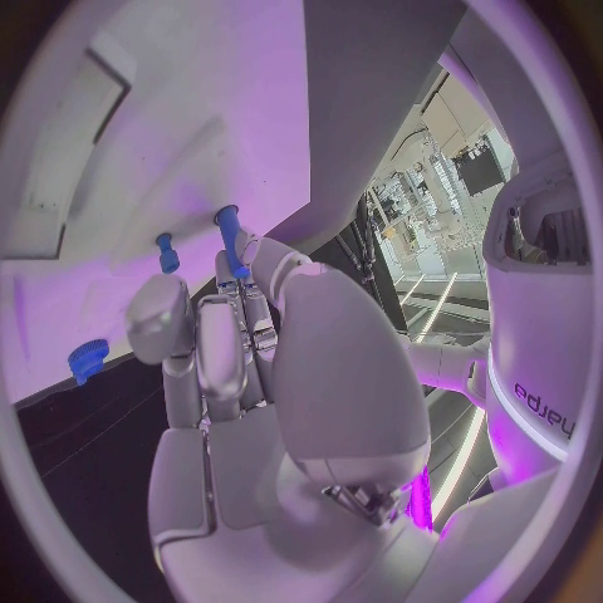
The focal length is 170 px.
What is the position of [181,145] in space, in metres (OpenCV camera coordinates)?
(-0.054, -0.060, 0.056)

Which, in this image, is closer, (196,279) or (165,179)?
(165,179)

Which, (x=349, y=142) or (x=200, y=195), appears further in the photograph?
(x=349, y=142)

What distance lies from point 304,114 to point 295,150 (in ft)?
0.09

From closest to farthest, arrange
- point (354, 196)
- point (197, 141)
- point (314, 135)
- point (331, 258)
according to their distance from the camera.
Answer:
point (197, 141) < point (314, 135) < point (354, 196) < point (331, 258)

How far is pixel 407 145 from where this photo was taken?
1515mm

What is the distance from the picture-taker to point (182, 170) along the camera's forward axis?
0.07 metres

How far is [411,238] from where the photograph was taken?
2.98 meters

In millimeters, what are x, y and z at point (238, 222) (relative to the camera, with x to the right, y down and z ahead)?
(-43, -47, 118)

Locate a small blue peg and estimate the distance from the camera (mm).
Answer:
(231, 238), 117 mm

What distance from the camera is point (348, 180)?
22.9 centimetres

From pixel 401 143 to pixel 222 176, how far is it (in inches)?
99.91

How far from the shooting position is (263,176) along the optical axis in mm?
121

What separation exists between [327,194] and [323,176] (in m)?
0.06

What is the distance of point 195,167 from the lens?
7.3cm

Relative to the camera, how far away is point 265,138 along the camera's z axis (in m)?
0.09

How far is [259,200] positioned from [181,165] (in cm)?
8.8

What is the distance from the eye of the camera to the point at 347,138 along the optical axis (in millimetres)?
134
